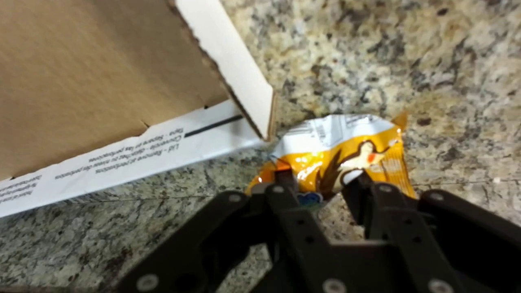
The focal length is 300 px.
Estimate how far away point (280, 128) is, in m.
0.172
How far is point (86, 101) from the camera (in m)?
0.172
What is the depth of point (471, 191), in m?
0.181
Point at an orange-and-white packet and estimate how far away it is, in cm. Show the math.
Location: (331, 156)
Endpoints: (328, 115), (330, 197)
Size in the image = sqrt((330 - 328)**2 + (197 - 115)**2) = 82 px
Physical size ~ 4.2 cm
Depth = focal length * physical size / size in the image = 300 * 4.2 / 82 = 15.4 cm
